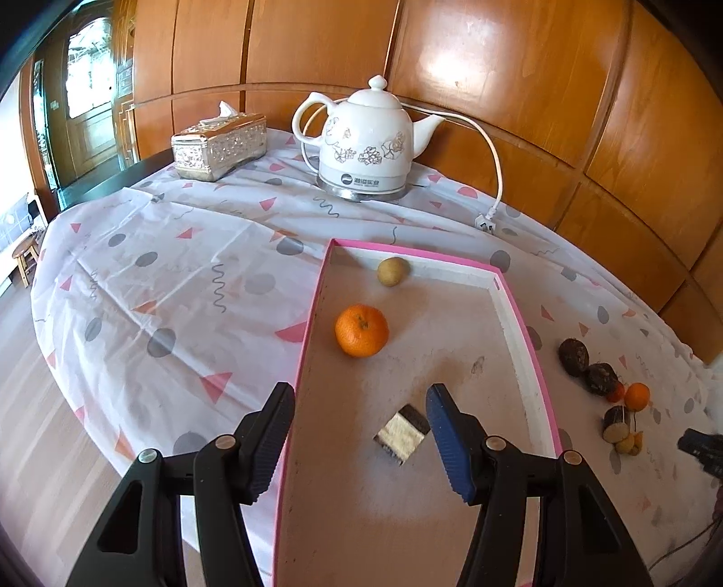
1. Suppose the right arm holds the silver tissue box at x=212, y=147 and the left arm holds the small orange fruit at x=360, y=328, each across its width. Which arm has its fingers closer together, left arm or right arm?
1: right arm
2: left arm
2
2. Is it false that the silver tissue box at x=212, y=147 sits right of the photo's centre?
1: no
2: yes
2
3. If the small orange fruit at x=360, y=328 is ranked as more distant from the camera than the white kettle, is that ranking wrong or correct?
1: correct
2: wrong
2
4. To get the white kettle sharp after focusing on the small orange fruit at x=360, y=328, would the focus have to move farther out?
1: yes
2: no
1
